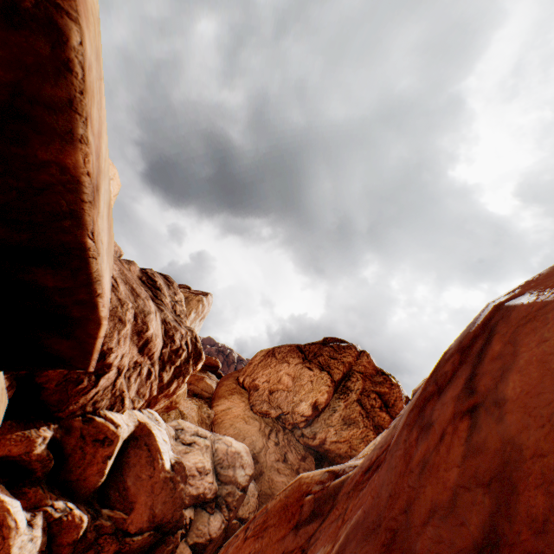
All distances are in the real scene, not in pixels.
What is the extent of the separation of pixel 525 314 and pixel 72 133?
360 centimetres

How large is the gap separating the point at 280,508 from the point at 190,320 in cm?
3607

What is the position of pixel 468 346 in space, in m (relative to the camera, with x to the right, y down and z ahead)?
(2.43, 0.88, 3.51)

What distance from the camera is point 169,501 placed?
14781 millimetres

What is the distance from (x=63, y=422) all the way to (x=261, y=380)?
25.6 m

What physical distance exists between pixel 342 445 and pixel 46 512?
2742 centimetres

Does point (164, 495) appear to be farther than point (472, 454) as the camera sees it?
Yes

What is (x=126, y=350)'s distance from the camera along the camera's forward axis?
1633 cm

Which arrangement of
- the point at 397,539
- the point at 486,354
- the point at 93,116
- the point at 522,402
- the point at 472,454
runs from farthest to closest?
the point at 486,354 > the point at 397,539 > the point at 472,454 > the point at 522,402 > the point at 93,116

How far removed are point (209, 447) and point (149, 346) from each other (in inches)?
580

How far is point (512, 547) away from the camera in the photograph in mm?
1562

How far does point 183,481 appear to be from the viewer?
16016mm

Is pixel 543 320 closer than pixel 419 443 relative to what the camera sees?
Yes

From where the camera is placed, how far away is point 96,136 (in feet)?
3.78

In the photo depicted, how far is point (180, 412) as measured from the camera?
107 feet

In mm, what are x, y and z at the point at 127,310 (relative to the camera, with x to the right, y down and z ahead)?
(-9164, 2045, 17000)

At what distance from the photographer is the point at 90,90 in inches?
38.6

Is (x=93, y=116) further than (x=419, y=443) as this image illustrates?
No

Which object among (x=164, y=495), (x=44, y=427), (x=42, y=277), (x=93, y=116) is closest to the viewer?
(x=93, y=116)

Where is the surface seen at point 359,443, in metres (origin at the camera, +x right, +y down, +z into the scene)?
(8.85, 17.84, 29.66)

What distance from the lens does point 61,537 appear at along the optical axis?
11219mm

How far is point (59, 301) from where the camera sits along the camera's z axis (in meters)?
1.37

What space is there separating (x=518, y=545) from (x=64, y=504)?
55.3ft
